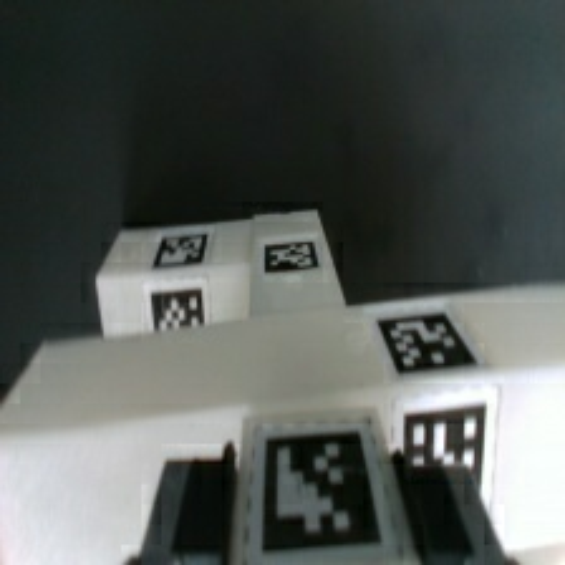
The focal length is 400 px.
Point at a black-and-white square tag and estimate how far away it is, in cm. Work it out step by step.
Pixel: (425, 341)
Opposite edges: (389, 346), (462, 338)
Apparent size = √((462 − 389)² + (346 − 338)²) = 73 px
Real size ≈ 2.0 cm
Depth = focal length × real size ÷ apparent size = 400 × 2.0 ÷ 73 = 11.0 cm
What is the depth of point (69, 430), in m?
0.093
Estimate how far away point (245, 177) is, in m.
0.184
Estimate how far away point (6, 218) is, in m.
0.182
